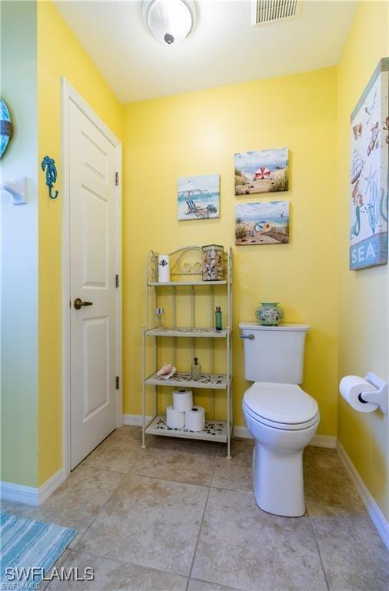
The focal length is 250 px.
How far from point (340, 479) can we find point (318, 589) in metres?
0.63

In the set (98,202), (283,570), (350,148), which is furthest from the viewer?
(98,202)

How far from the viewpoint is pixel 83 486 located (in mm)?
1298

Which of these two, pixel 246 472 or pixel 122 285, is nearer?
pixel 246 472

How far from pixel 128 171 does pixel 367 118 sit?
1.51m

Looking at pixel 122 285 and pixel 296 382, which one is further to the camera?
pixel 122 285

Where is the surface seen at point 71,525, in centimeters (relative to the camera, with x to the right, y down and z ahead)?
(-52, 98, 107)

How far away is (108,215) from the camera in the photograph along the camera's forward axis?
1782 mm

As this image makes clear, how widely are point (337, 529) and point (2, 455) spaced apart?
1.58 meters

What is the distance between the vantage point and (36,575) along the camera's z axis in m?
0.88

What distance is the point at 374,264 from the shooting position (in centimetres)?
109

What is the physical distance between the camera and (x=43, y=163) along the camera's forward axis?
1.22 meters

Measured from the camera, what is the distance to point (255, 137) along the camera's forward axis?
1714 millimetres

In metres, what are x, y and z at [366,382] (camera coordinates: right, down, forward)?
(0.73, 0.37, 1.08)

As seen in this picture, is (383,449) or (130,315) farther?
(130,315)

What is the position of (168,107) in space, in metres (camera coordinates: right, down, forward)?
(-0.19, -1.39, 1.86)

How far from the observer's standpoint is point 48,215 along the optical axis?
4.12ft

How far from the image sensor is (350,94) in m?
1.41

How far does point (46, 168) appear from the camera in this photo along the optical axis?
124cm

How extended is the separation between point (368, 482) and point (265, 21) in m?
2.36

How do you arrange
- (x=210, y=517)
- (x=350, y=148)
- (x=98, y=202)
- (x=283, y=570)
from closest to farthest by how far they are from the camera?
1. (x=283, y=570)
2. (x=210, y=517)
3. (x=350, y=148)
4. (x=98, y=202)

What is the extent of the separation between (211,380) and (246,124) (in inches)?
68.6

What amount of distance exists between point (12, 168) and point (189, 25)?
3.90ft
